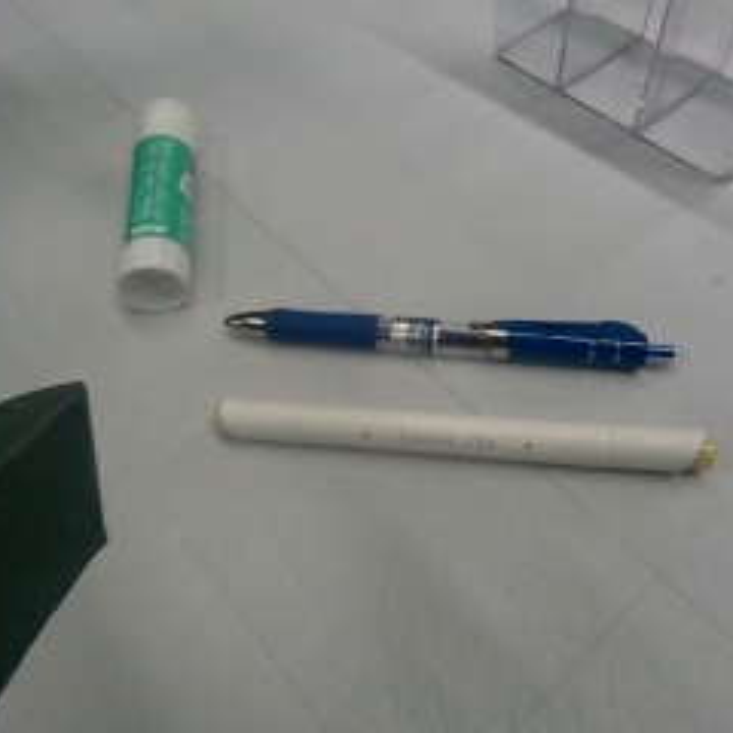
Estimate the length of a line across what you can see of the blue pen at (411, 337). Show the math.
Physical size ≈ 14.7 cm
Endpoints: (233, 331), (675, 348)
Apparent size = sqrt((675 - 233)^2 + (348 - 331)^2) = 442 px
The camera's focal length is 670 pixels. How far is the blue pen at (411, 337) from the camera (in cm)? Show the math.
Distance from the camera = focal length * physical size / apparent size = 670 * 14.7 / 442 = 22.3 cm
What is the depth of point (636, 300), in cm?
22.6
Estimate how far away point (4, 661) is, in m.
0.069
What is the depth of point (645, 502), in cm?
18.8
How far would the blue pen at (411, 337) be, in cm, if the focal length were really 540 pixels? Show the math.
Distance from the camera = focal length * physical size / apparent size = 540 * 14.7 / 442 = 18.0 cm
